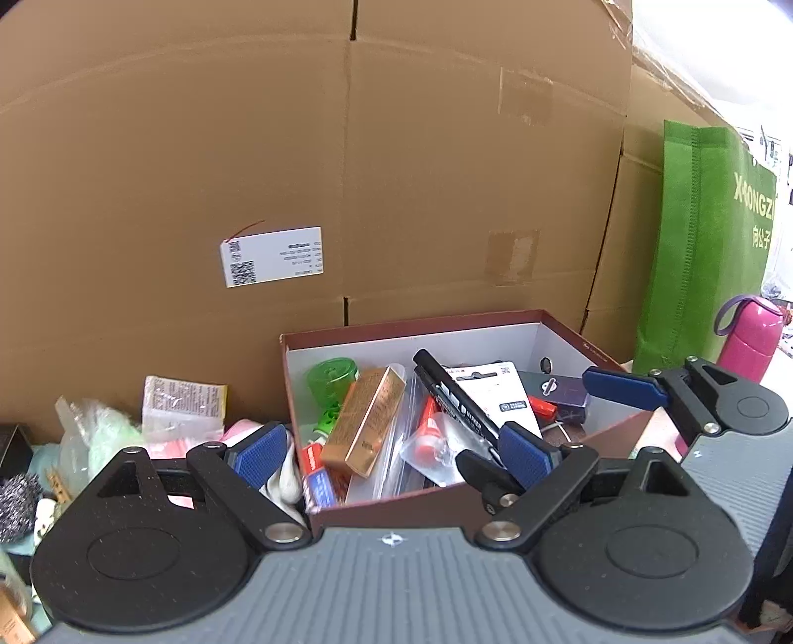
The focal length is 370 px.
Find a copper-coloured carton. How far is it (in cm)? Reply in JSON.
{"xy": [365, 421], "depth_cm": 24.3}
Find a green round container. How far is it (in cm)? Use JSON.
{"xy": [331, 377], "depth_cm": 30.8}
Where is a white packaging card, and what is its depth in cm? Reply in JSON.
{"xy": [496, 392], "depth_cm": 30.3}
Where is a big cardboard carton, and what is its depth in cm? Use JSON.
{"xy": [198, 149], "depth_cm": 21.0}
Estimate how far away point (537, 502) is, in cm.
6.8
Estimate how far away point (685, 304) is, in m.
0.351
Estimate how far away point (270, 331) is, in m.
0.306
